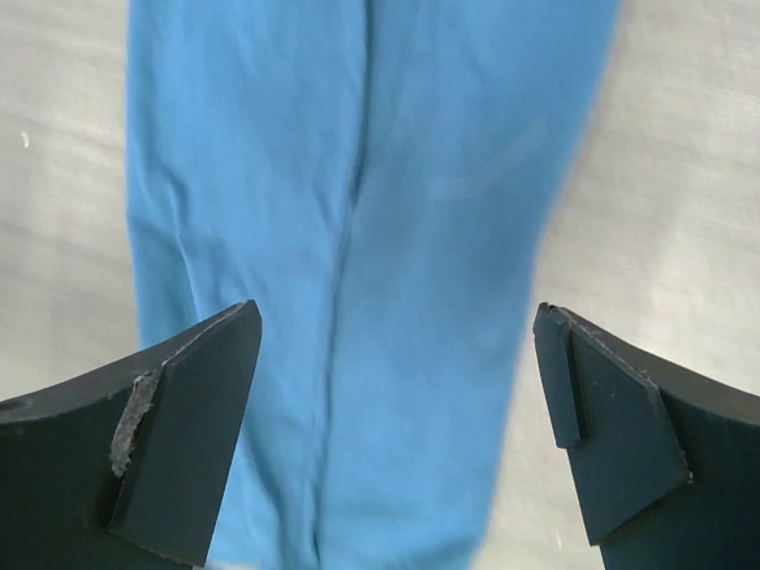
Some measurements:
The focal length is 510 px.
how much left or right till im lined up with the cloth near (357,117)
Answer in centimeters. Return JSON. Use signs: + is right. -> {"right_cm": -2.2}
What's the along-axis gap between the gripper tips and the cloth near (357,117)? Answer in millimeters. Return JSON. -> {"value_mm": 130}
